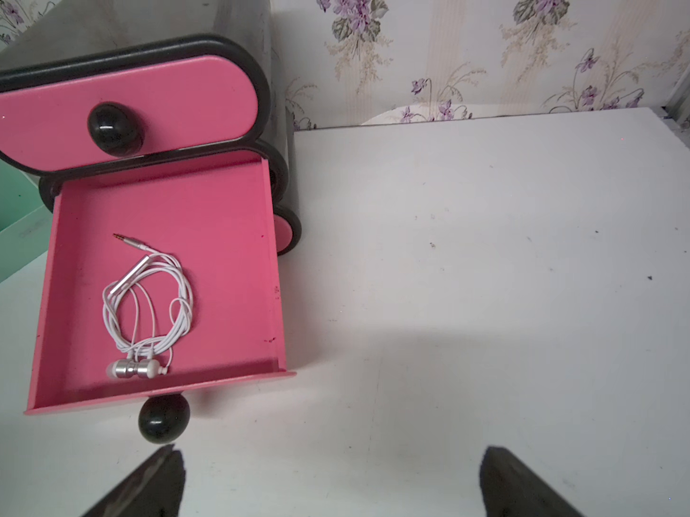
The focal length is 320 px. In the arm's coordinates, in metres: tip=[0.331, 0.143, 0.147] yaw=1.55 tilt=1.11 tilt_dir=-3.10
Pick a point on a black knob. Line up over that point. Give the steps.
Black knob: at (115, 131)
Spot straight below the gripper: (350, 505)
Gap right in the image ≈ -0.133 m
Gap up in the image ≈ 0.172 m
Image right, in the arm's axes = (cos(yaw), sin(yaw)) = (cos(1.55), sin(1.55)) = (0.021, 1.000)
Image up, in the arm's axes = (-sin(yaw), cos(yaw)) = (-1.000, 0.021)
Move = gap right × image right + gap up × image up = -0.133 × (0.021, 1.000) + 0.172 × (-1.000, 0.021) = (-0.175, -0.129) m
Goal = tip + move = (0.331, 0.143) + (-0.175, -0.129) = (0.156, 0.014) m
Length of the move = √((-0.175)² + (-0.129)²) = 0.217 m
Already lined up (within 0.02 m)? 0.217 ≥ 0.02, so no
